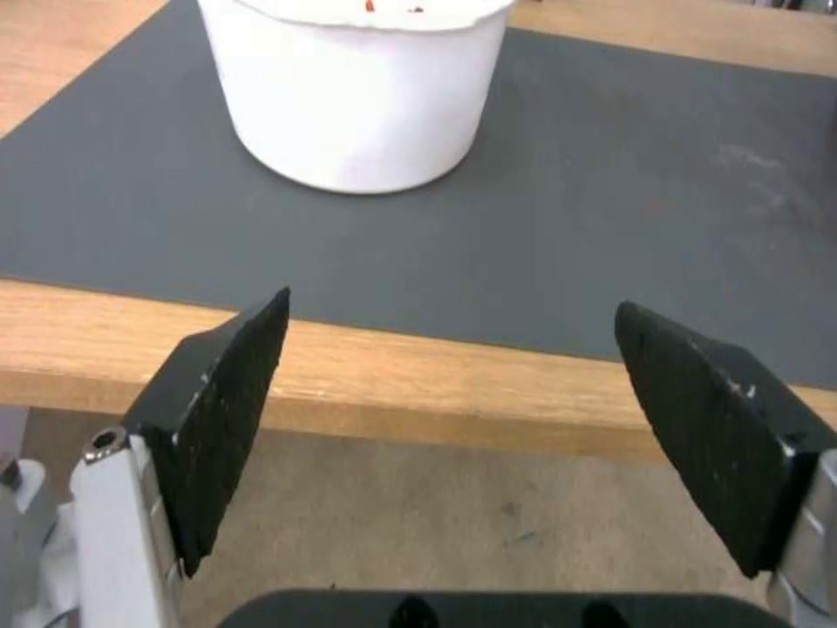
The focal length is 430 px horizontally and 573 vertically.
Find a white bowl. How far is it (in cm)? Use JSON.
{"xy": [350, 98], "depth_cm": 23.4}
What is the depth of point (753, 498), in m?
0.082
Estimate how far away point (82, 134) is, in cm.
28.7
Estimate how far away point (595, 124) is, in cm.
37.8
